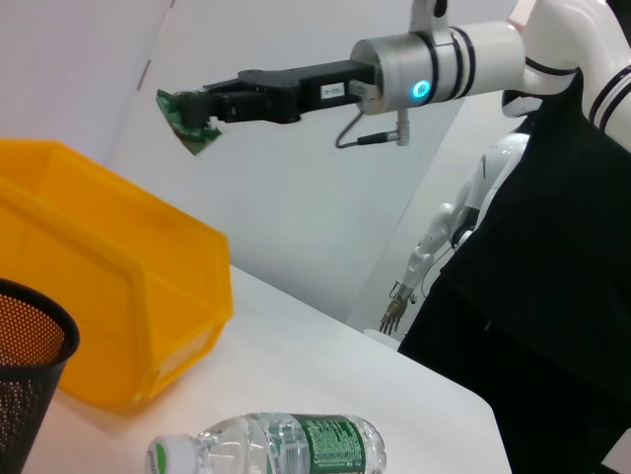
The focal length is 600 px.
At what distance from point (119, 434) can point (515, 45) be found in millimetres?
431

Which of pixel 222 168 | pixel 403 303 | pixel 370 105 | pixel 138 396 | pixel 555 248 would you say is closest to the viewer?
pixel 138 396

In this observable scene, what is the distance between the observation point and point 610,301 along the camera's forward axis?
98.3 centimetres

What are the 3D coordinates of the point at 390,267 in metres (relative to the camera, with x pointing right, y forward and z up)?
(0.367, 2.665, -0.124)

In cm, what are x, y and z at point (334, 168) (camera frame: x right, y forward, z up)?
(3.6, 82.9, 9.8)

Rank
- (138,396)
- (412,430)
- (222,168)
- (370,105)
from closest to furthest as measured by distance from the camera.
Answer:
1. (138,396)
2. (370,105)
3. (412,430)
4. (222,168)

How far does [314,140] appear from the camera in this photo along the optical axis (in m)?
0.823

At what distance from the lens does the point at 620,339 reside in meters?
1.003

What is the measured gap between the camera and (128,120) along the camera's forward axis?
2.733ft

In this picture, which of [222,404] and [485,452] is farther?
[485,452]

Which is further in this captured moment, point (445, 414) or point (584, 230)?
point (584, 230)

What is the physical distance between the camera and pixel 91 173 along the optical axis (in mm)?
529

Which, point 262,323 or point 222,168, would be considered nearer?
point 262,323

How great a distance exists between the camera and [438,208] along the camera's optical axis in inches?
97.77

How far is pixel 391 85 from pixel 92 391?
0.317 meters

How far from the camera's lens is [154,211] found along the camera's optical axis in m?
0.518

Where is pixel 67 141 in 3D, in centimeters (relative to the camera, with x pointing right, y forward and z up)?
(-28.3, 71.2, 11.5)

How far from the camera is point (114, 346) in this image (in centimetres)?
40.2

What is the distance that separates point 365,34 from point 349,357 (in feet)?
1.367

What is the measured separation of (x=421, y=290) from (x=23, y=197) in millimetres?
2276

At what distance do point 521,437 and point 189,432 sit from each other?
90.8 centimetres

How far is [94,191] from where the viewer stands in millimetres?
529

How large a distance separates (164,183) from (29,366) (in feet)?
1.996
